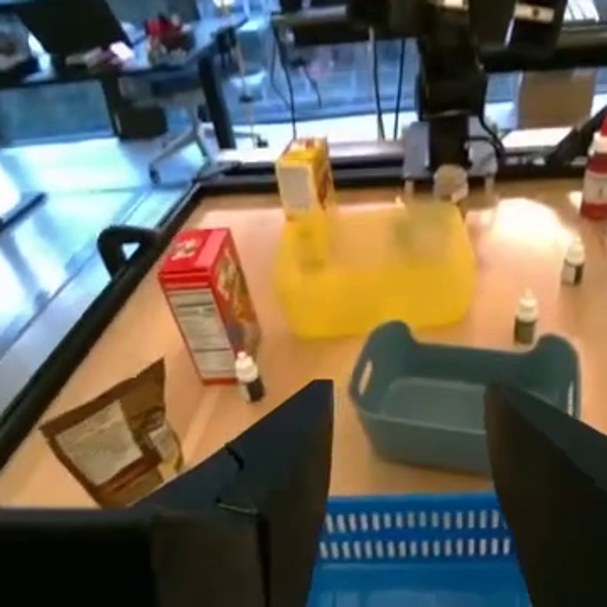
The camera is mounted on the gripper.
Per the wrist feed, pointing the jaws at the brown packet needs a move down.
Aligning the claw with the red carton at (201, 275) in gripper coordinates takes 0.131 m left and 0.064 m down.
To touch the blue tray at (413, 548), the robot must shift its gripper 0.023 m right, 0.194 m down and 0.164 m forward.
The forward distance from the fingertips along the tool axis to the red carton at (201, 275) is 0.306 m.
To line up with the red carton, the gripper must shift left.
